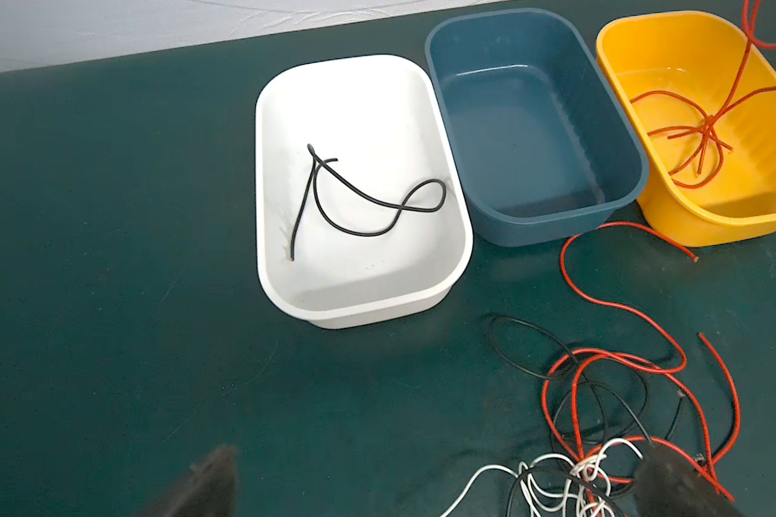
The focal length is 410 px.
> For the blue tray @ (x=546, y=147) to end up at the white tub @ (x=357, y=107), does it shift right or left?
Left.
> down or up in the image to keep the gripper away from the white tub @ (x=357, y=107)?
Down.
